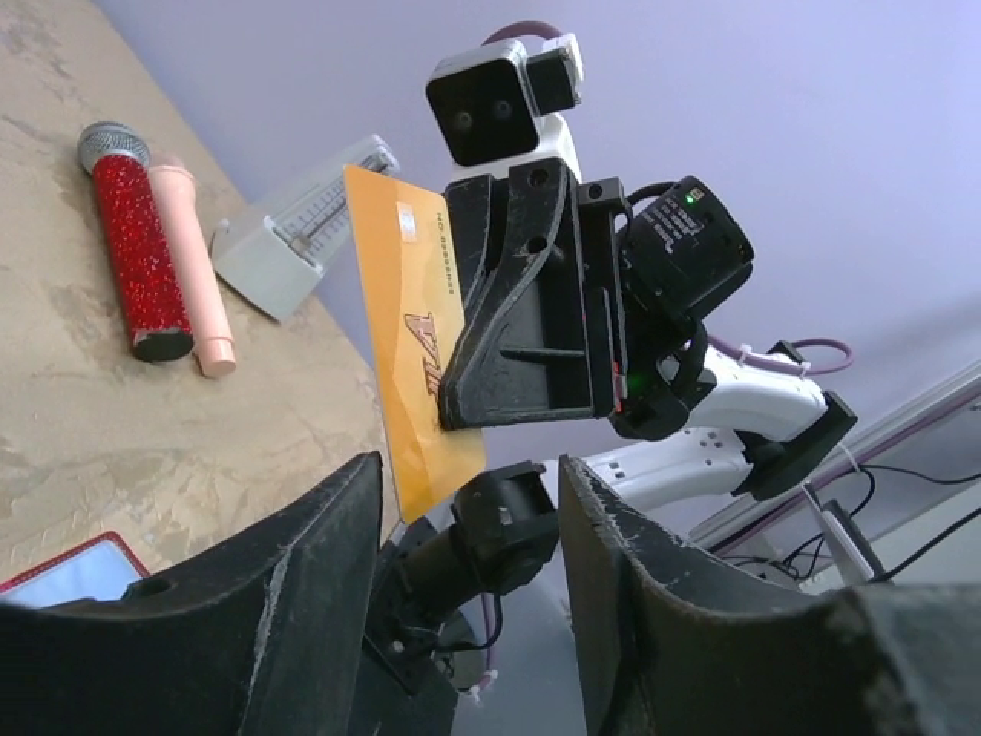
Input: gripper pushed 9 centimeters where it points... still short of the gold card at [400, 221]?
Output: Nope
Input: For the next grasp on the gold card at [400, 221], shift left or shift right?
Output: Left
